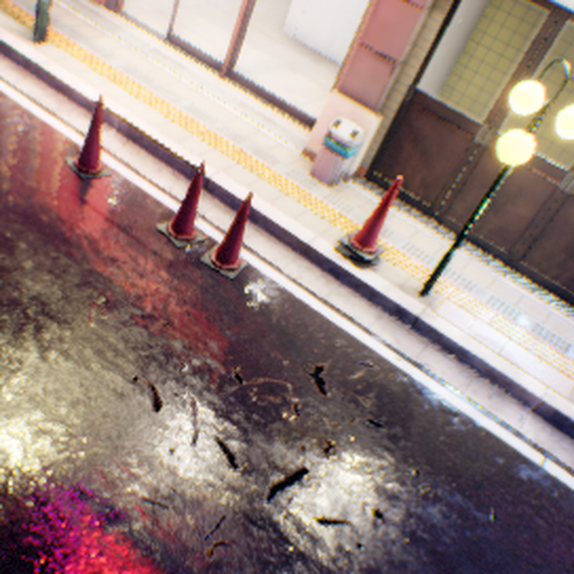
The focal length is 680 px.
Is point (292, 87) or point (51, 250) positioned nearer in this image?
point (51, 250)

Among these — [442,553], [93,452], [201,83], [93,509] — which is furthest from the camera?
[201,83]

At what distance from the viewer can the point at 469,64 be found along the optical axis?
10.7 metres

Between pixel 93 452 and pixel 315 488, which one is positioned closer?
pixel 93 452

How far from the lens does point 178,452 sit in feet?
16.0

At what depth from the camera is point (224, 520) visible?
4.57 metres

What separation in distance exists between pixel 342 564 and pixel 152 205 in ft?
13.9

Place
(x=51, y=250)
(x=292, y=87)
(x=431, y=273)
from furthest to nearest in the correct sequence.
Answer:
(x=292, y=87)
(x=431, y=273)
(x=51, y=250)

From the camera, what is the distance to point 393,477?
550cm

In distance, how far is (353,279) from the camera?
7266 millimetres

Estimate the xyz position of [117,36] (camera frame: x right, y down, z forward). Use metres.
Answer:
(-2.49, -3.52, 9.82)

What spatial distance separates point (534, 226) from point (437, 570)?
4501 millimetres

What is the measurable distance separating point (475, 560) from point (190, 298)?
3253 mm

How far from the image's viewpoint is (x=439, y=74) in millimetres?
10417

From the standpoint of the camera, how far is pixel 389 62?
8.09 meters

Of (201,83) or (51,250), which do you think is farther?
(201,83)

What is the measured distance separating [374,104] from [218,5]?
18.0 feet

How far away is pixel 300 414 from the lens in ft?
18.6

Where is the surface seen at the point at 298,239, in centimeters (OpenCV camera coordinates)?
(7, -47, 742)

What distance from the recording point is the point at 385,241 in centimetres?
801

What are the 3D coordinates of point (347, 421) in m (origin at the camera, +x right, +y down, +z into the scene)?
(0.48, 1.17, 5.81)

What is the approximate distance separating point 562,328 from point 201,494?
496cm

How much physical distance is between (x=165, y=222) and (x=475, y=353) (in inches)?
134
